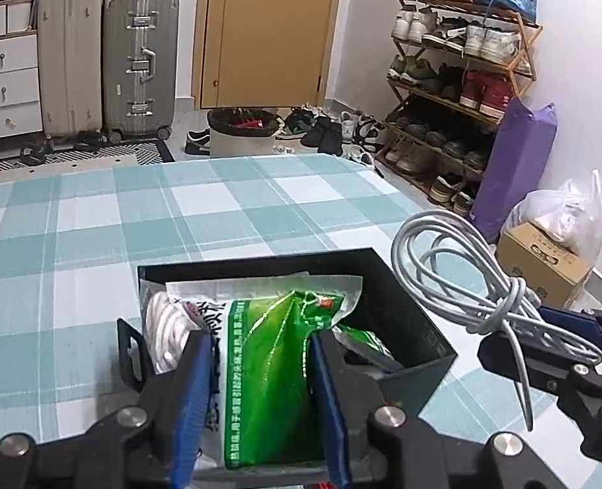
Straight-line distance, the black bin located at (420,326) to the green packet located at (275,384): 0.17 meters.
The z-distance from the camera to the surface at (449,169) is 1.72 meters.
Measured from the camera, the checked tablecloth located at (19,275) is 0.31 meters away.
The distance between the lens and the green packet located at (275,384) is 0.11 meters.
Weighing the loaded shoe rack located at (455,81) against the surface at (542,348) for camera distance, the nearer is the surface at (542,348).
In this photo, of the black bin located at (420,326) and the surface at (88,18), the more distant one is the surface at (88,18).
